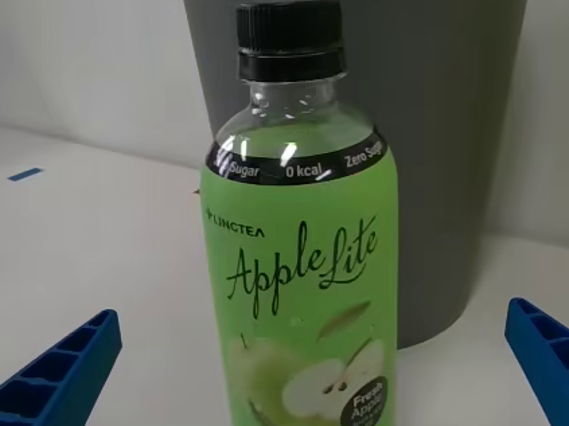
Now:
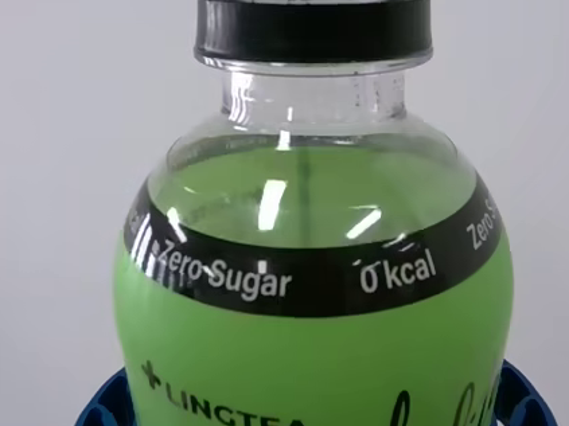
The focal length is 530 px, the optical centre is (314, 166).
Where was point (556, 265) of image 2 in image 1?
out of view
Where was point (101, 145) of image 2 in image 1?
out of view
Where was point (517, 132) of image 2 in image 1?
out of view
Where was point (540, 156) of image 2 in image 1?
out of view
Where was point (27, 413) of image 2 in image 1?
out of view
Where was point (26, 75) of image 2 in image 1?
out of view
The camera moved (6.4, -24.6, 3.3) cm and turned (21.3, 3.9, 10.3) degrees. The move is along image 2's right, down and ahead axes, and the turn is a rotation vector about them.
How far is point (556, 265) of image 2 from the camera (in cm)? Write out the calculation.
In image 1: out of view, so can't triangulate
Depth ≈ 28.9 cm
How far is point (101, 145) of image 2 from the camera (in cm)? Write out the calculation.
In image 1: out of view, so can't triangulate
Depth ≈ 39.3 cm
